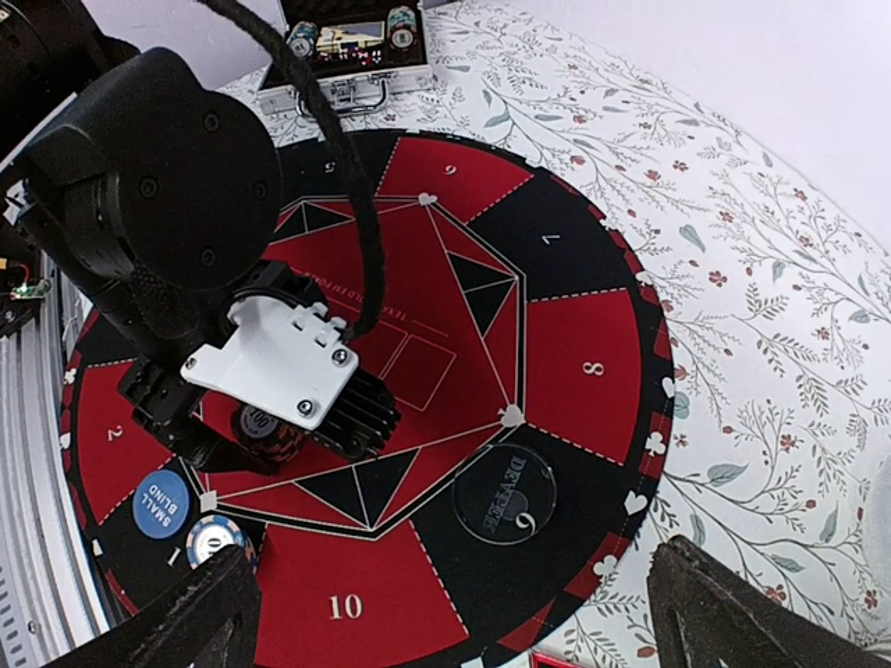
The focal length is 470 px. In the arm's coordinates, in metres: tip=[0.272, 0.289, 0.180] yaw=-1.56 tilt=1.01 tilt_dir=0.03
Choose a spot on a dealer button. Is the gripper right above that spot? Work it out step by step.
Dealer button: at (506, 504)
Where the gripper would land: (467, 590)
Error right in the picture ≈ 0.024 m
Error up in the picture ≈ 0.049 m
Picture right, in the arm's axes = (cos(yaw), sin(yaw)) = (cos(-1.56), sin(-1.56)) = (0.011, -1.000)
Picture up, in the arm's axes = (-sin(yaw), cos(yaw)) = (1.000, 0.011)
Move = error right × picture right + error up × picture up = 0.024 × (0.011, -1.000) + 0.049 × (1.000, 0.011) = (0.049, -0.023) m
New position = tip + move = (0.272, 0.289) + (0.049, -0.023) = (0.321, 0.266) m
Length of the move = √(0.049² + (-0.023)²) = 0.054 m
Lined up (within 0.02 m)? 0.054 ≥ 0.02, so no
